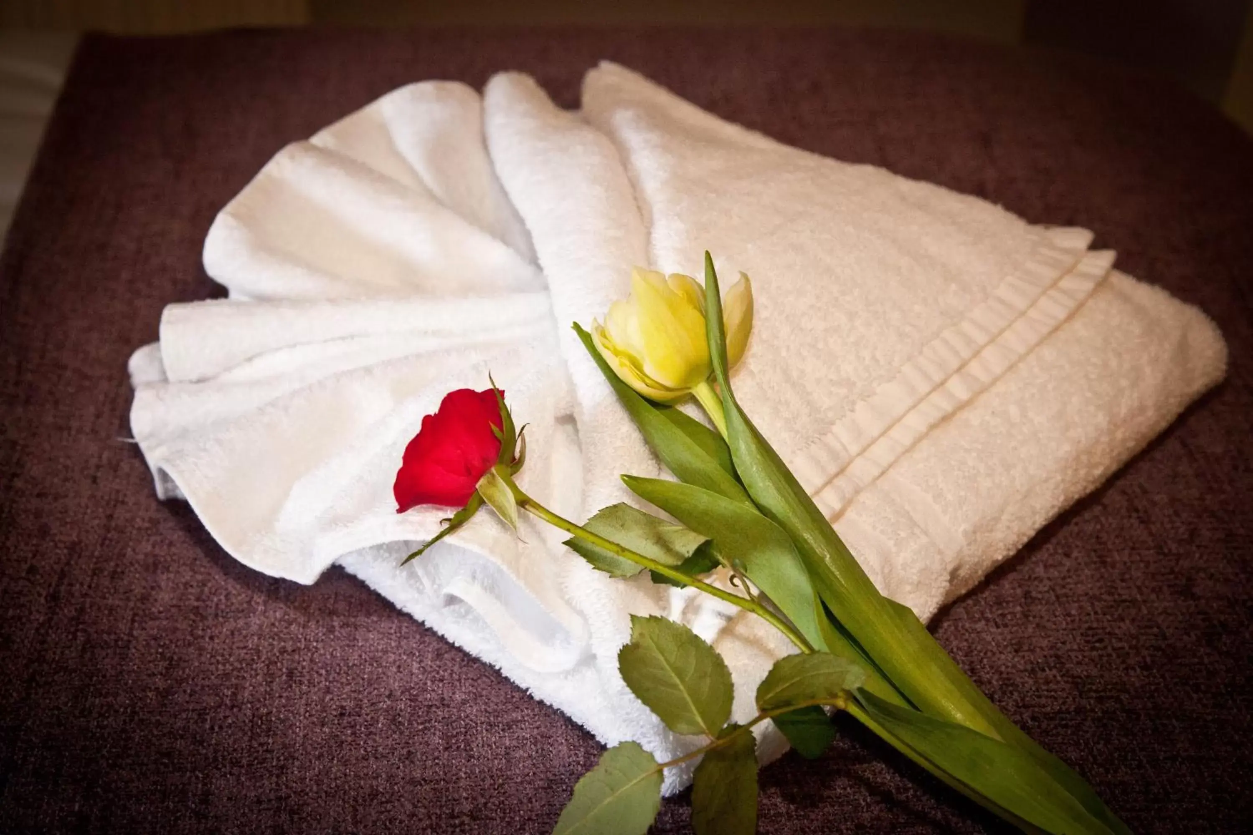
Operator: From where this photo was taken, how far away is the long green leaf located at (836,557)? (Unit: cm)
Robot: I'd say 58.8 cm.
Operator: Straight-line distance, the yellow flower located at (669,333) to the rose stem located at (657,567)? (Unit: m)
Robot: 0.087 m
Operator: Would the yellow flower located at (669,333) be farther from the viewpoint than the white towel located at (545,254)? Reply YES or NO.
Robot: NO
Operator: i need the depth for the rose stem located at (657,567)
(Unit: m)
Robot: 0.561 m, roughly.
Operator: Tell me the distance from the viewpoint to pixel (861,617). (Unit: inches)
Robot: The camera is 22.8 in from pixel (861,617).
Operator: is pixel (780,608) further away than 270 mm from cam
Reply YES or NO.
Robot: YES
